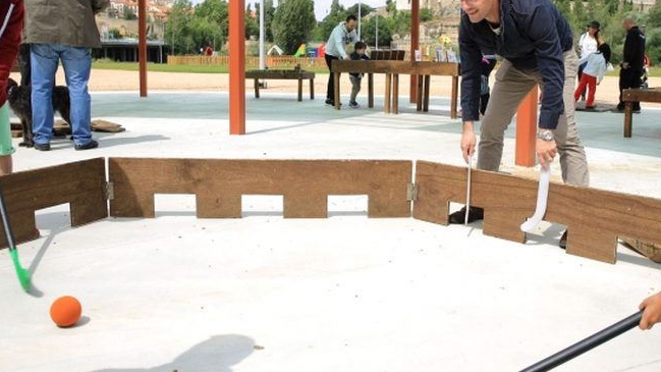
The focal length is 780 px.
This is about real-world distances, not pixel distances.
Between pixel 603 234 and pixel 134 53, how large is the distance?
72852 millimetres

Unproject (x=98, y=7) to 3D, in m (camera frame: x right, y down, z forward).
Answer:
(-2.38, -1.84, 8.14)

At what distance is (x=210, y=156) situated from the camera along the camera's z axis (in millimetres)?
7753

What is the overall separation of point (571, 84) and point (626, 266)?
1.33m

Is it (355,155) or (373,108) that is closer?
(355,155)

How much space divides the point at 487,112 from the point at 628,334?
2171 millimetres

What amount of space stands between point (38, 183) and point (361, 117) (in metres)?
7.82

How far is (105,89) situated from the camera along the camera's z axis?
63.4ft

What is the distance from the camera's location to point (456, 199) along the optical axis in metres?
5.04

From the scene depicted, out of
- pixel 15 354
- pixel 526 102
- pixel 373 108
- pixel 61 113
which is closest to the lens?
pixel 15 354

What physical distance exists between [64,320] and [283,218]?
2183 mm

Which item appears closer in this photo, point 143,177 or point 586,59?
point 143,177

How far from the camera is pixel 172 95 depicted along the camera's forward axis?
17.3m

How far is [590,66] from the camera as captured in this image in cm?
1483

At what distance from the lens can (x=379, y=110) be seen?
1374cm

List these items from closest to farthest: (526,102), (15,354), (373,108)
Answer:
1. (15,354)
2. (526,102)
3. (373,108)

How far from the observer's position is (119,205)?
5.37m

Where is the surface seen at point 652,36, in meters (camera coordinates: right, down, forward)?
(25.43, -11.84, 59.69)

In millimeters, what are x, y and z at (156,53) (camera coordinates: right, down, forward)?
(-15699, -11991, 71260)

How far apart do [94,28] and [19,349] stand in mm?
5519

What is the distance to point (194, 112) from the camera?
12804mm

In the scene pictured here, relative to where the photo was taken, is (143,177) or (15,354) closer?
(15,354)

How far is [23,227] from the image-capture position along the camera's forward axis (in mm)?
4736
